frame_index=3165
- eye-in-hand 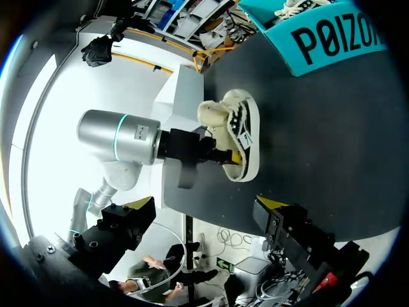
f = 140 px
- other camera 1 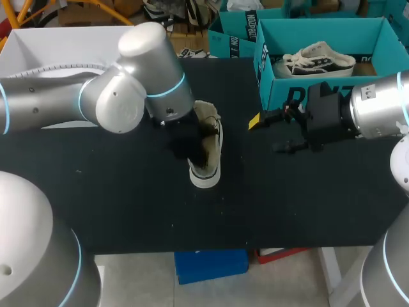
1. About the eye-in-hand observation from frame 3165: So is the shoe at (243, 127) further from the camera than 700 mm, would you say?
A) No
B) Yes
A
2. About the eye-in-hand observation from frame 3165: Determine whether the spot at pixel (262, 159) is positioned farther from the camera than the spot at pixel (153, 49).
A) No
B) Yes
A
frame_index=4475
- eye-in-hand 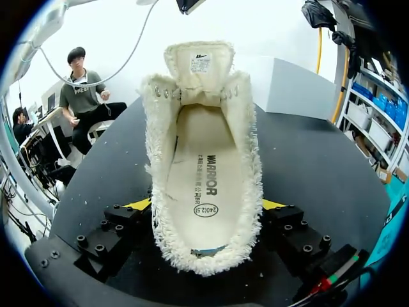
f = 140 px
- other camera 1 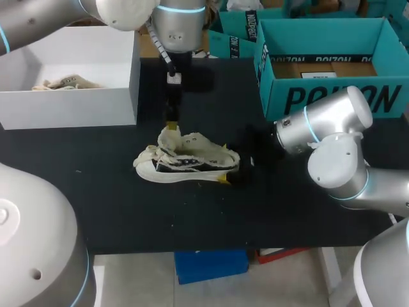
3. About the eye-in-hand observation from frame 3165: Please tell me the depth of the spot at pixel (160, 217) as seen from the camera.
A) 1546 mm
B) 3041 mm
A
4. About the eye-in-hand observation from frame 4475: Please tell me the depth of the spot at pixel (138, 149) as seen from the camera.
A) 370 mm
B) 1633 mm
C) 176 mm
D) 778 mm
C
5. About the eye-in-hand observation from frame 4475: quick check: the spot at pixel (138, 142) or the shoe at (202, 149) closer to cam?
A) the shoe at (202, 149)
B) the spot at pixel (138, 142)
A
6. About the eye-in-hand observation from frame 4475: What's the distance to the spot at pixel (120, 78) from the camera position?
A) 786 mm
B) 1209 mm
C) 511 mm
B
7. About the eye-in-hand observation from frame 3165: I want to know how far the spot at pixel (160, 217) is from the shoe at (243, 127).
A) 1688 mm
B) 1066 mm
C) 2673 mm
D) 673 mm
A
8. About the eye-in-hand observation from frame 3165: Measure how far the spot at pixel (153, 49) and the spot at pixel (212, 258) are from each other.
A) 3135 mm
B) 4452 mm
A
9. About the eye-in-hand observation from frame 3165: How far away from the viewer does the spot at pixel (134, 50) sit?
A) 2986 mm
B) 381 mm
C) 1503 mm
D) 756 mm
C
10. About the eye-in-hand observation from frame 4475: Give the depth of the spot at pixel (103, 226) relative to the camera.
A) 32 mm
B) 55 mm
B
